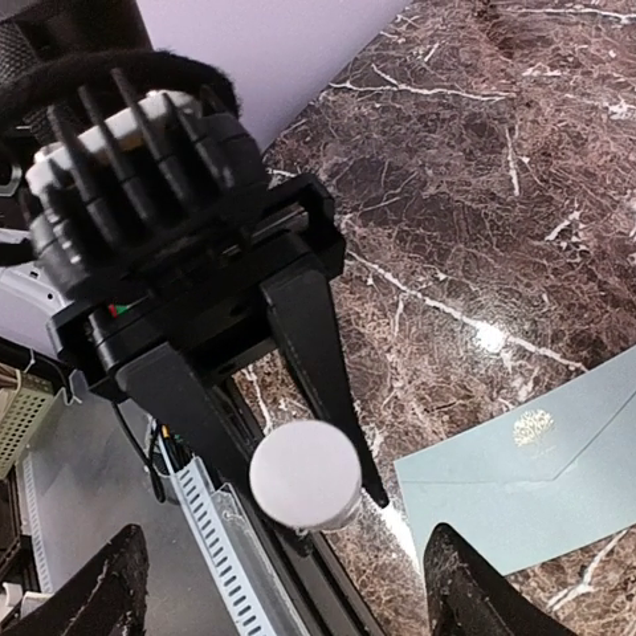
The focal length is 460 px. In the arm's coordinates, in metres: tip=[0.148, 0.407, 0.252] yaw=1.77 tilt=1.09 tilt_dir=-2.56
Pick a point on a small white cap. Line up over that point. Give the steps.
Small white cap: pixel (304, 467)
Where the gripper would land: (492, 536)
Gap right in the image ~ 0.010 m, ignoring height (the point only appears left of the landing spot because of the viewpoint)
Gap up in the image ~ 0.017 m
Image right, in the arm's axes = (cos(yaw), sin(yaw)) = (cos(1.77), sin(1.77)) = (-0.198, 0.980)
Image up, in the arm's axes = (-sin(yaw), cos(yaw)) = (-0.980, -0.198)
Move = gap right * image right + gap up * image up = 0.010 * (-0.198, 0.980) + 0.017 * (-0.980, -0.198) = (-0.019, 0.006) m
Target = tip + move = (0.148, 0.407) + (-0.019, 0.006) = (0.129, 0.413) m
Length of the move = sqrt((-0.019)**2 + 0.006**2) = 0.01992 m
Lined up before moving (within 0.02 m)? 0.01992 < 0.02, so yes
